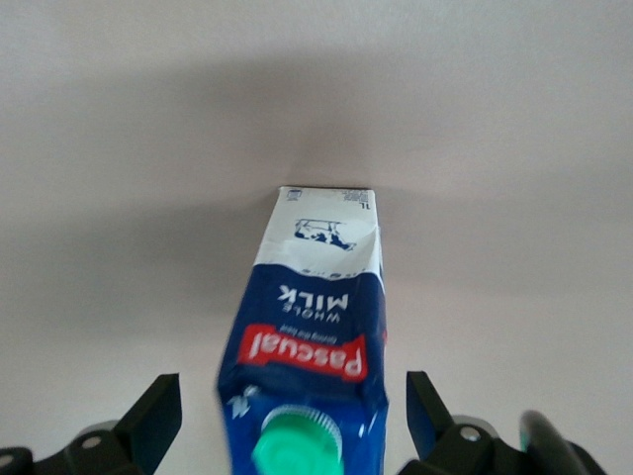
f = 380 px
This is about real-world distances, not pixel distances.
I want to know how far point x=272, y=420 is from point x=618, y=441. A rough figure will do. approx. 51cm
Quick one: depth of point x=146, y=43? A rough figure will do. approx. 27cm
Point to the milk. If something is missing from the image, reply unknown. x=316, y=328
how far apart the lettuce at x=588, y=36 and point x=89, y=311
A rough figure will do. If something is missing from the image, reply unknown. unknown
